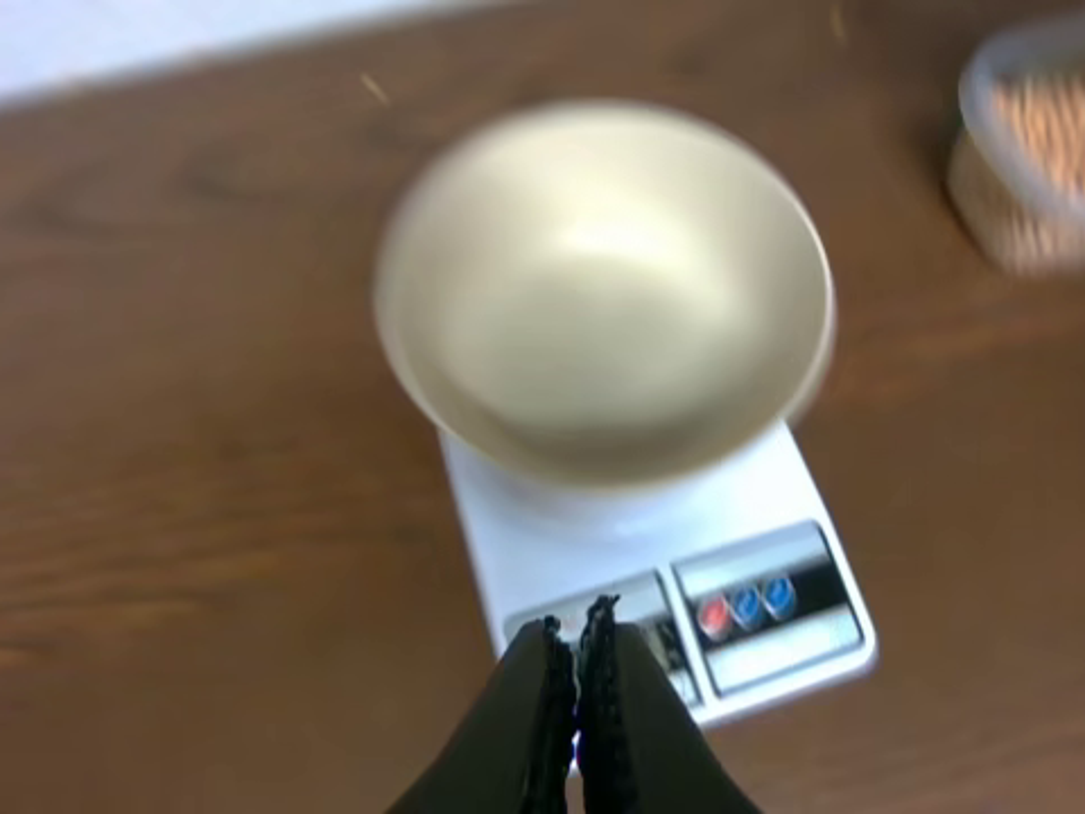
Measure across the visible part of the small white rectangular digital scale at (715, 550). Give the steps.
Real span ≈ 15.8 cm
Opposite edges: (477, 582), (849, 572)
Span in the image = √((849 - 477)² + (582 - 572)²) = 372 px
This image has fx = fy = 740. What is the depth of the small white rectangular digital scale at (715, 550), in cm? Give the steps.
Depth = focal length · real span / span in the image = 740 · 15.8 / 372 = 31.4 cm
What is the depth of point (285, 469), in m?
0.351
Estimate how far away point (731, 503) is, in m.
0.320
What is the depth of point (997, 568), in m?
0.331
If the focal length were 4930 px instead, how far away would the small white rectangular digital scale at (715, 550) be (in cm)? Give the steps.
Depth = focal length · real span / span in the image = 4930 · 15.8 / 372 = 209.4 cm
